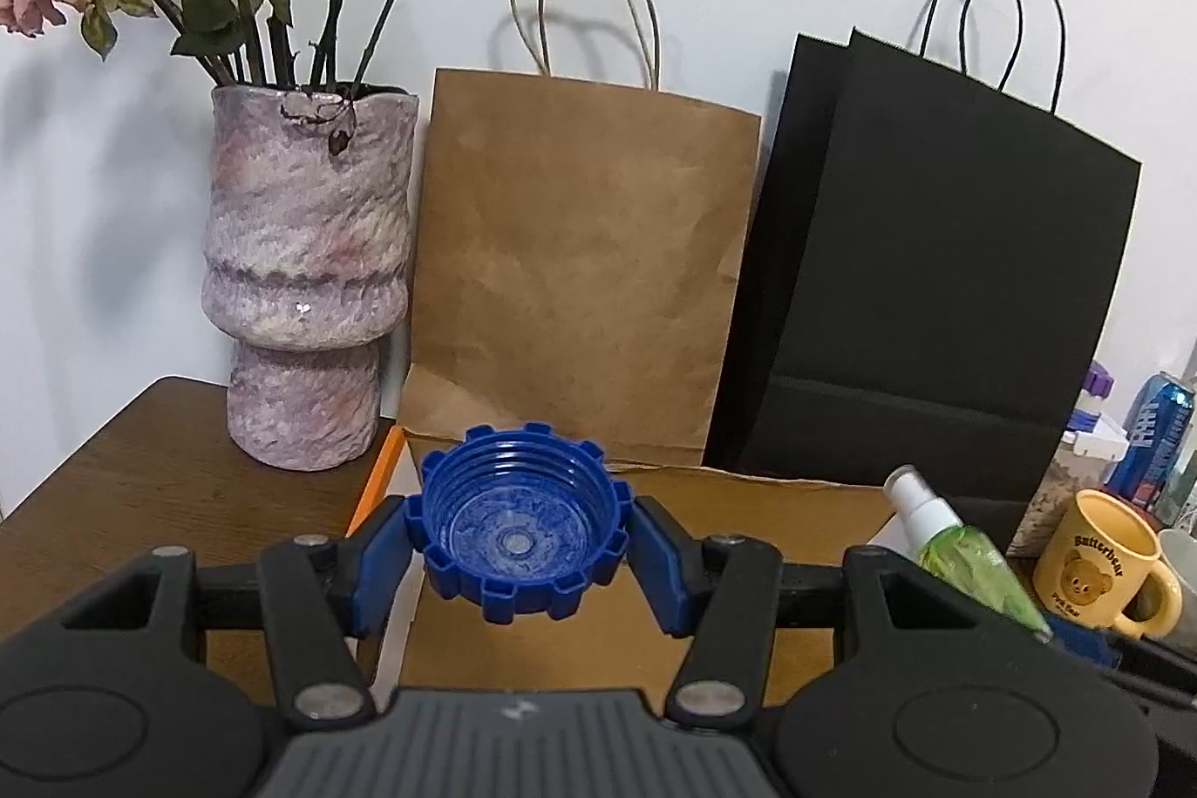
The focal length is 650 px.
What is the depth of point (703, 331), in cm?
39.6
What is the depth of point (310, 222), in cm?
33.3
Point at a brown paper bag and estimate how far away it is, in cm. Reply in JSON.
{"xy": [581, 215], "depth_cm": 38.3}
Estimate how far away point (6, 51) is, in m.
0.41
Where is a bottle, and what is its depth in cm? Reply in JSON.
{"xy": [959, 554], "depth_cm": 19.5}
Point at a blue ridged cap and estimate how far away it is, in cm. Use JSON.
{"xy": [518, 518], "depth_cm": 15.2}
